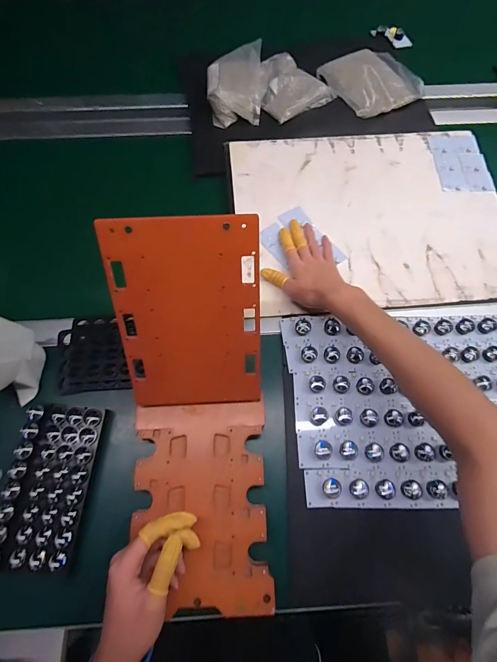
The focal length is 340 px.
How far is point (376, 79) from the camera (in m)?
0.706
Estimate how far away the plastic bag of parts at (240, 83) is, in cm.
69.4
